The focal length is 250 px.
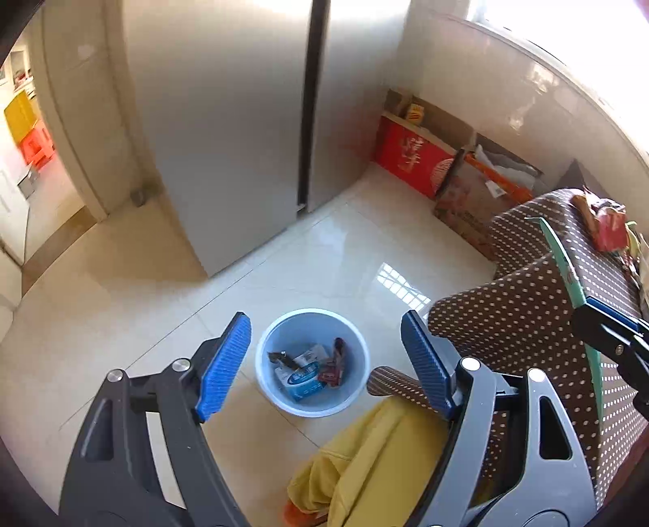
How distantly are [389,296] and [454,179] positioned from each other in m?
0.58

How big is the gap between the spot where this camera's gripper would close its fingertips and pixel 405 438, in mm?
248

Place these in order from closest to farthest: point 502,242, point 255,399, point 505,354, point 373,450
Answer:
point 505,354
point 373,450
point 502,242
point 255,399

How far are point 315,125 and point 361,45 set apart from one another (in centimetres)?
29.9

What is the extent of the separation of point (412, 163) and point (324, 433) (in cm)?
118.0

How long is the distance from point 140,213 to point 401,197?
4.101ft

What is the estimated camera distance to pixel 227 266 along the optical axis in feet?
2.75

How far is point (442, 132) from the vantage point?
1.12 m

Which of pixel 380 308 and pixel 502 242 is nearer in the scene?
pixel 502 242

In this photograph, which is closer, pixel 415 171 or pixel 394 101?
pixel 394 101

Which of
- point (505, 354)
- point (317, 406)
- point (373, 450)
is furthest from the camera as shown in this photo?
point (317, 406)

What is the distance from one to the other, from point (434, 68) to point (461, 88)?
0.550 feet

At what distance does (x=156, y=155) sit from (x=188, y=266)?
51.9 cm

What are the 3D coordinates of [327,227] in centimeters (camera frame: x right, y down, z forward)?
(0.5, -9.2, 99.6)

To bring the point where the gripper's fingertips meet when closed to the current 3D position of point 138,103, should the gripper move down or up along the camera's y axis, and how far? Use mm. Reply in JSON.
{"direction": "up", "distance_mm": 289}

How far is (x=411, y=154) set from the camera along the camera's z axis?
1099 millimetres

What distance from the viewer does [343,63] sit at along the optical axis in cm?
56.3

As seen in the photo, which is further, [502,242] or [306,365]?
[306,365]

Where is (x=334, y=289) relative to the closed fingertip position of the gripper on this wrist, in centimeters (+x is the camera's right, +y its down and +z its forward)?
(3.0, 9.9, 72.1)

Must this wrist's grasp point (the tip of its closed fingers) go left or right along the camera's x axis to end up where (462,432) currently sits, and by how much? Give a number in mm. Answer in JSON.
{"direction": "right", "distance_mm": 34}

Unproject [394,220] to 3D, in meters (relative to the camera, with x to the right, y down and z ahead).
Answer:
(0.300, -0.131, 1.070)

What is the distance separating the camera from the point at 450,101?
979 mm

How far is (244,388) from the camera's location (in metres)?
0.62

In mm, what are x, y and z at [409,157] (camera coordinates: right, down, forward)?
(408, -458, 1121)

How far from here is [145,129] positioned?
33.0cm

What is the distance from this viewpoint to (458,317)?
0.945 ft

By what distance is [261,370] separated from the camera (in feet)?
1.50
